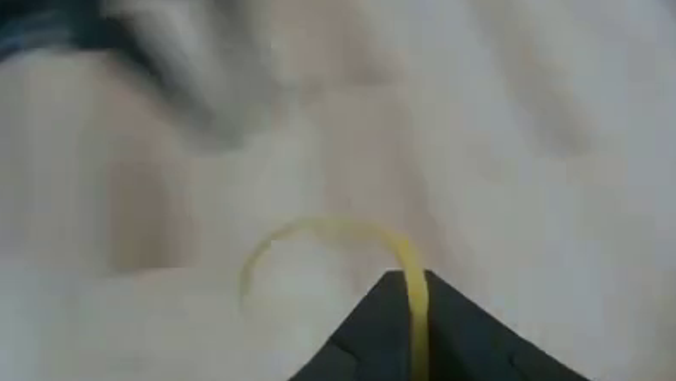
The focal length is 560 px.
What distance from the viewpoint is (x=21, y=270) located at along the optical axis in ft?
1.005

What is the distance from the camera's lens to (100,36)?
0.677 feet

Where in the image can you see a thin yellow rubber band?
(318,234)

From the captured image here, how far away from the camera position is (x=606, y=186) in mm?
375

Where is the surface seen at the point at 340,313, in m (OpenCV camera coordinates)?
(0.002, 0.069, 0.313)

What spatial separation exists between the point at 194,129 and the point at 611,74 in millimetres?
317

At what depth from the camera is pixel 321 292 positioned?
0.318 m

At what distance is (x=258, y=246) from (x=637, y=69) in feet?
1.082

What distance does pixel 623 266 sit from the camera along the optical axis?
34.6 centimetres

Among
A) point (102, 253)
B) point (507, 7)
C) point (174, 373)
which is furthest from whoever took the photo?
point (507, 7)

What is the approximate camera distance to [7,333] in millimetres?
290

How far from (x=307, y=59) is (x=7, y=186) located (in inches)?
8.16

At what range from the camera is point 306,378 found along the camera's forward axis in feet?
0.211

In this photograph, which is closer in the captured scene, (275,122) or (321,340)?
(321,340)

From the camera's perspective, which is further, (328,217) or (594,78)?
(594,78)

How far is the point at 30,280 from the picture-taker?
0.304 m

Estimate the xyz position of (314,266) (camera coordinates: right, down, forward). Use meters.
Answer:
(-0.013, 0.045, 0.325)

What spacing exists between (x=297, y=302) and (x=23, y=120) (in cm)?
20.7
